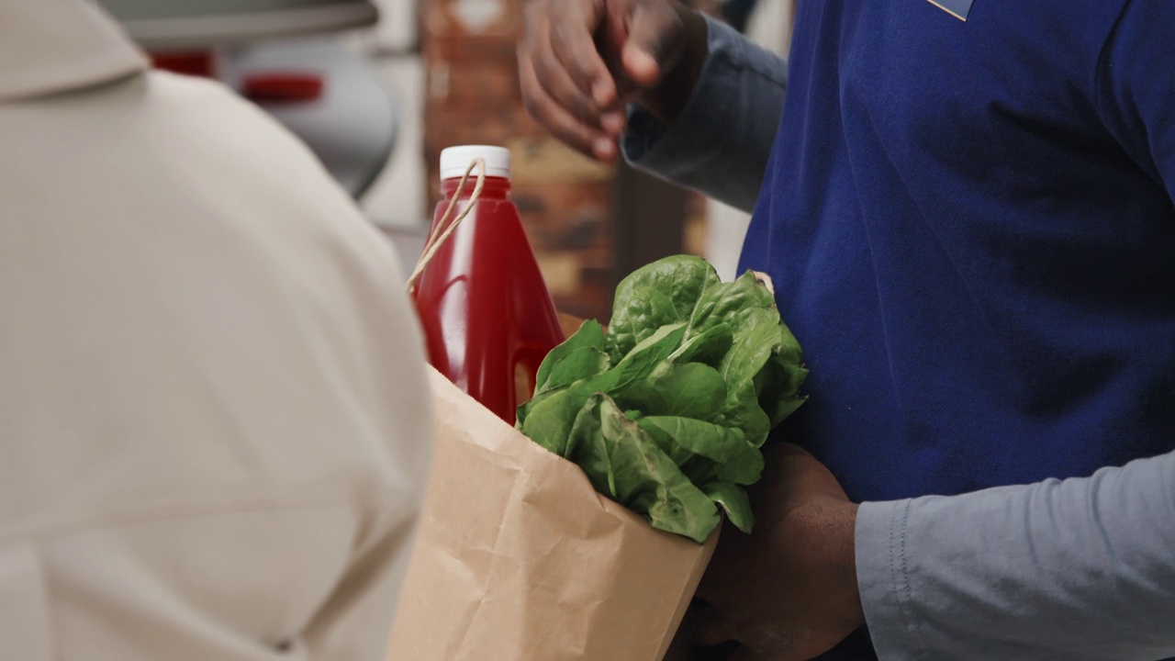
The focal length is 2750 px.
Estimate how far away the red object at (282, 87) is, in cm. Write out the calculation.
Opposite edges: (240, 87), (324, 87)
Physical span ≈ 11.9 cm
Span in the image = 324 − 240 = 84 px
Distance from the camera = focal length × physical span ÷ span in the image = 2750 × 11.9 ÷ 84 = 389.6 cm
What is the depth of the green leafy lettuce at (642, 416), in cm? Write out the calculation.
Opposite edges: (753, 273), (633, 511)
Physical span ≈ 12.9 cm
Span in the image = √((753 − 633)² + (511 − 273)²) = 267 px
Distance from the camera = focal length × physical span ÷ span in the image = 2750 × 12.9 ÷ 267 = 132.9 cm
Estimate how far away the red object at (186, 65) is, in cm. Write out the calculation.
Opposite edges: (152, 62), (214, 63)
Physical span ≈ 7.1 cm
Span in the image = √((214 − 152)² + (63 − 62)²) = 62 px
Distance from the camera = focal length × physical span ÷ span in the image = 2750 × 7.1 ÷ 62 = 314.9 cm
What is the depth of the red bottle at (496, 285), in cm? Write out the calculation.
Opposite edges: (440, 159), (515, 413)
Physical span ≈ 13.6 cm
Span in the image = √((515 − 440)² + (413 − 159)²) = 265 px
Distance from the camera = focal length × physical span ÷ span in the image = 2750 × 13.6 ÷ 265 = 141.1 cm
